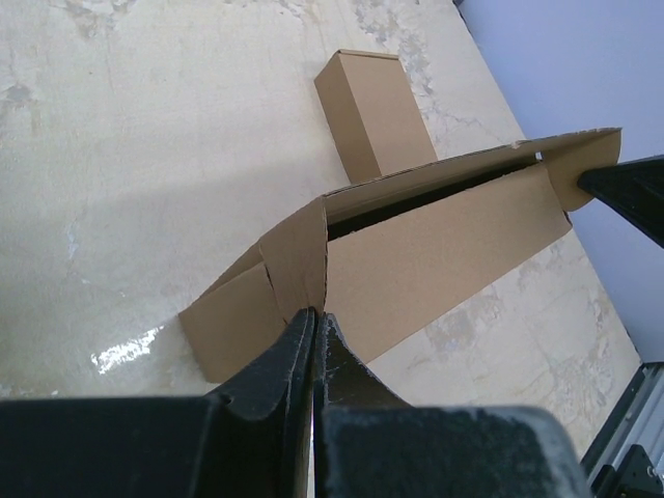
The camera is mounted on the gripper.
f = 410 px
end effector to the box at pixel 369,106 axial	325 mm
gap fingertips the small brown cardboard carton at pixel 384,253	65 mm
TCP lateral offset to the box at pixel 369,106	44 mm to the right
